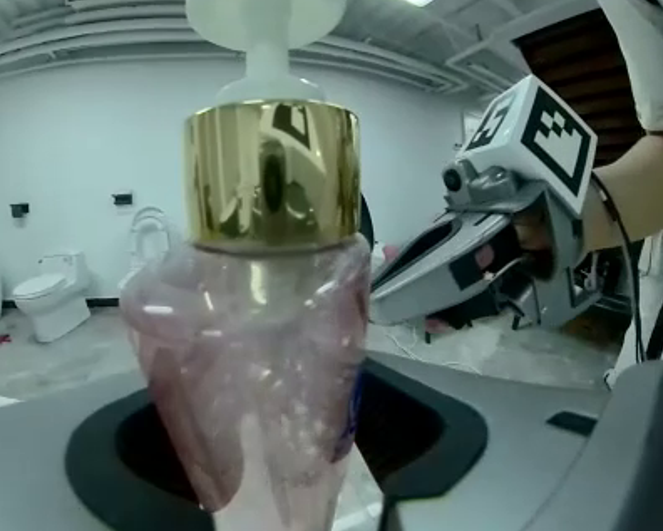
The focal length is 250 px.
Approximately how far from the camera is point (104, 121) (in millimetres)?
1458

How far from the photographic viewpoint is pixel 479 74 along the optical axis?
2.614 meters

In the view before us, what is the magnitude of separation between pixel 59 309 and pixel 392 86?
4180 millimetres

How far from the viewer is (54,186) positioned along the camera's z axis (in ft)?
4.462

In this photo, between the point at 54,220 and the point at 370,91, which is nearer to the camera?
the point at 54,220

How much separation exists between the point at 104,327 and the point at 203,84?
7.859 ft

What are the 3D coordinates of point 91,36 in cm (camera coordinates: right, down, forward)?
(-185.8, -189.4, 95.2)

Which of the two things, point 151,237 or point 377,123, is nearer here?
point 151,237

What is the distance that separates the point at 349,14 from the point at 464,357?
3094mm

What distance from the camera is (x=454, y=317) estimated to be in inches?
7.80

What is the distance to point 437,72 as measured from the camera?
8.304 ft

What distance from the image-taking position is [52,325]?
3.843ft

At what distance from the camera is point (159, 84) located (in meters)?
1.612

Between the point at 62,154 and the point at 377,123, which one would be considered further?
the point at 377,123

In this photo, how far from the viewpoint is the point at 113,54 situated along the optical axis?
1266 millimetres

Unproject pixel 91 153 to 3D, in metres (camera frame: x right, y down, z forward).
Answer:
(-2.116, -0.994, 1.474)

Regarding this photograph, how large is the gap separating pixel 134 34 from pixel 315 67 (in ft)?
5.994
